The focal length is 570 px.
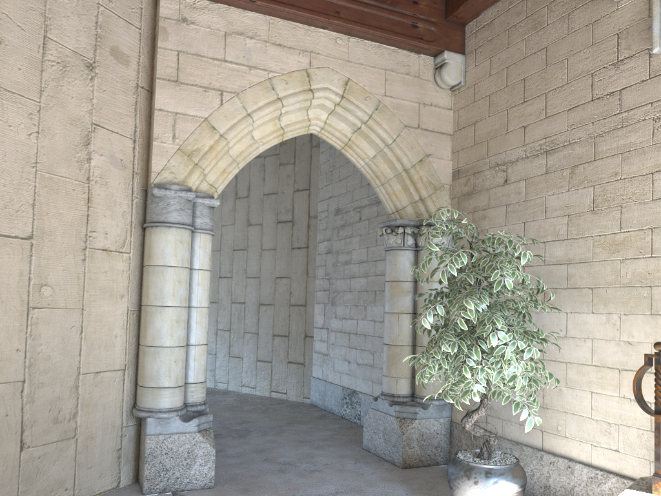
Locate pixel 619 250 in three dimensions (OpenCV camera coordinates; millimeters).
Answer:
(1461, -123, 2892)

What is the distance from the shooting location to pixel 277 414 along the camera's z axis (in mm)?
5672

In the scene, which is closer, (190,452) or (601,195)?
(601,195)

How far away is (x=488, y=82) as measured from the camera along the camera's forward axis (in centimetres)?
389

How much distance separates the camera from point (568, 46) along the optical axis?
3.27 m

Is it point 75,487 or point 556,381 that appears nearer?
point 556,381

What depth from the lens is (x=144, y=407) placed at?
3.26 meters

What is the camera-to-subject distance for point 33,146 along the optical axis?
2775mm

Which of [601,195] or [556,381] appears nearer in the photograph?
[556,381]

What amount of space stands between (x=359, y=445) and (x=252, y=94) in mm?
2734

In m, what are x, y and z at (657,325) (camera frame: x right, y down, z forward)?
(1.53, 0.24, 2.68)

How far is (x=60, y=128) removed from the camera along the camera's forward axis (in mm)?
2917

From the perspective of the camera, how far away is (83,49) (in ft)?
10.0

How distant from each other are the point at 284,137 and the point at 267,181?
3.17 metres

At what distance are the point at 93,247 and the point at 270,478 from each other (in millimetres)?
1757

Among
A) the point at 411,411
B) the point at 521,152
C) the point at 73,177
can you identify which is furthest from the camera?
the point at 411,411

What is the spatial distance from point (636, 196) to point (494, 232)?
3.43 feet

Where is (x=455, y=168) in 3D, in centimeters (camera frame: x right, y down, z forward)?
(91, -78, 419)

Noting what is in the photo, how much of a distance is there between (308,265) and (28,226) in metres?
3.99

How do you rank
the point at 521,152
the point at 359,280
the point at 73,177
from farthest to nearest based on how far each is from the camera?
the point at 359,280, the point at 521,152, the point at 73,177

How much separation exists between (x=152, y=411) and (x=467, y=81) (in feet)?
10.1

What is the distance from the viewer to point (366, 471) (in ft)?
12.4

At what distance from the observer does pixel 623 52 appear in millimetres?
2933
